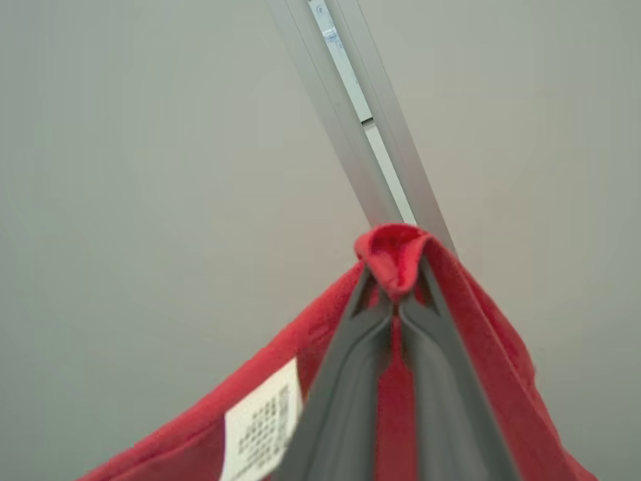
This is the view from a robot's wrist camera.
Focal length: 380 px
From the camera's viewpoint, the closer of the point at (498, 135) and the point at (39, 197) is the point at (498, 135).
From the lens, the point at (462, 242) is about 43.4 cm away.
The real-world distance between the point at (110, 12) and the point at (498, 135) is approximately 48.0 cm.
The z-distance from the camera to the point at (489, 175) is 40.4 cm.
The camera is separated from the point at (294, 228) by 49.6 cm.
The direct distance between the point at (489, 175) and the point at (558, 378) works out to 27.6 cm.
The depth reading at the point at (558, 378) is 44.9 cm.
